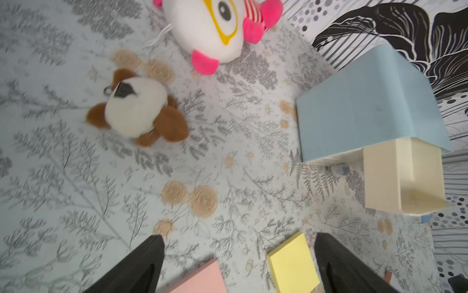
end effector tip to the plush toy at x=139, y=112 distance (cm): 16.3
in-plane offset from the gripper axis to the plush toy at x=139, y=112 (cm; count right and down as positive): [-10.8, -3.8]
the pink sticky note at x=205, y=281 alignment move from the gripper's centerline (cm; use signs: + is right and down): [-3.8, 13.5]
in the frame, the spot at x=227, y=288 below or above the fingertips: below
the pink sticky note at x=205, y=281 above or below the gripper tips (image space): below
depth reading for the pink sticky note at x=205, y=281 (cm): 19.7
